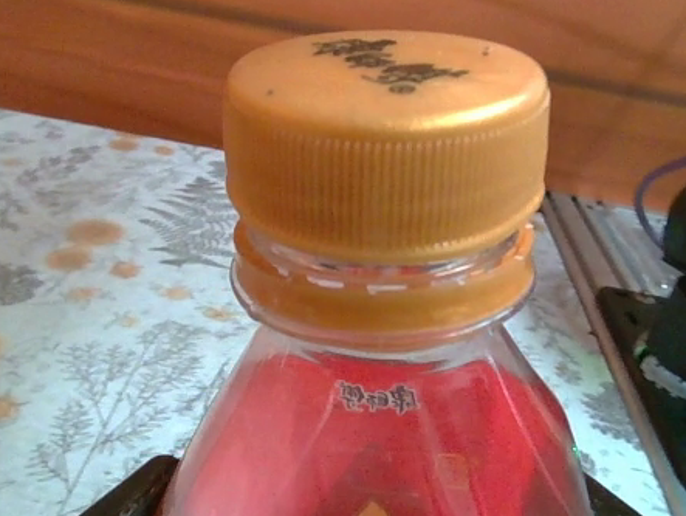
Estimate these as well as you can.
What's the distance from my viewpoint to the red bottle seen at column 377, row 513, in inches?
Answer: 2
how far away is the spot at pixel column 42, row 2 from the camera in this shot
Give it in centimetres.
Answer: 63
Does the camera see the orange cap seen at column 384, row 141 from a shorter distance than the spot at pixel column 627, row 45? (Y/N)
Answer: Y
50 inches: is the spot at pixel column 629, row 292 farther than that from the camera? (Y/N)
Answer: N
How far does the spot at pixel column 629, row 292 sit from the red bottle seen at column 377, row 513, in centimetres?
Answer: 48
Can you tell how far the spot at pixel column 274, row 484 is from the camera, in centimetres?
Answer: 6
